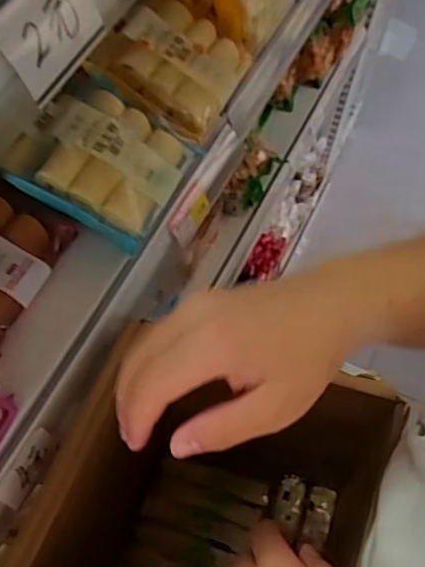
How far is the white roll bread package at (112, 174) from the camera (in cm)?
56.1
